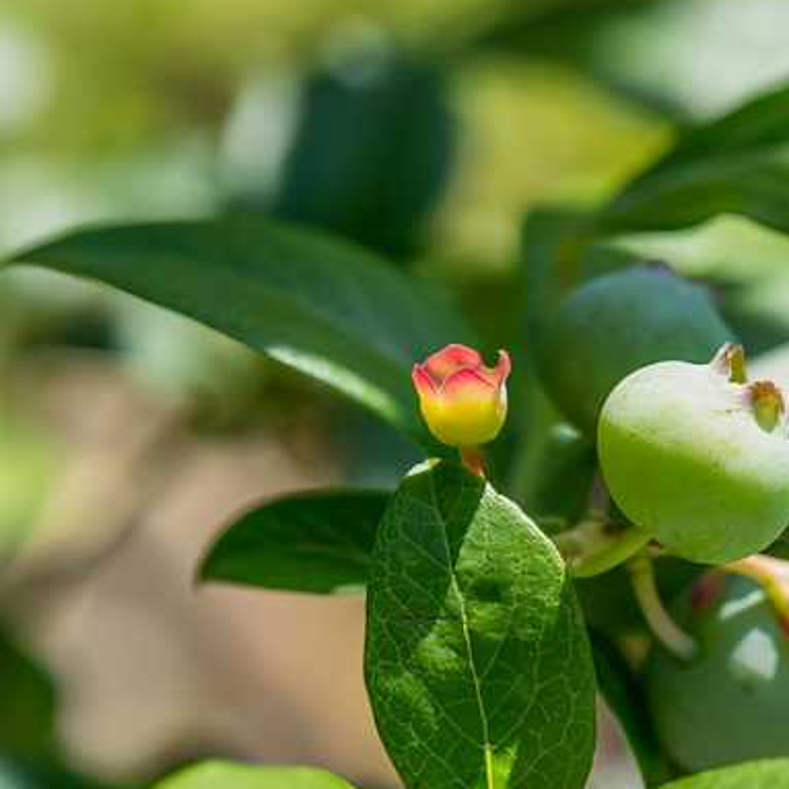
Q1. Planning a pinch grasp on the unripe green blueberry @ (699, 458): how wide is it?
A1. 1.2 cm

Q2. Please tell me the depth of the plant stem @ (658, 610) as seen from the camera.
A2. 12.4 cm

Q3. how far away is the glossy green leaf @ (301, 542) from the camera in this shot
A3. 13.2 cm

